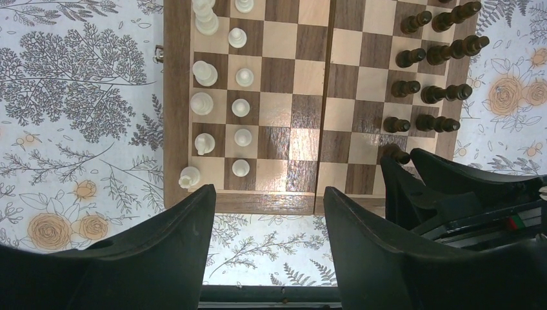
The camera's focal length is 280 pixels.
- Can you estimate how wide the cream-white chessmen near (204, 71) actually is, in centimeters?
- Somewhere near 1.8cm.
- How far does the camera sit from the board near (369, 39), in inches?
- It's about 10.0in away.
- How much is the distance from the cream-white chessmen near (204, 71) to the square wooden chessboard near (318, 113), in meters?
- That's roughly 0.108m.
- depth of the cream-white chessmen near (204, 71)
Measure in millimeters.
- 230mm or so.
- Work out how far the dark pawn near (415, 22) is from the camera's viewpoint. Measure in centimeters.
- Approximately 24.0cm.
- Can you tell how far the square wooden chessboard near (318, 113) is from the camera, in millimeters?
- About 259mm.
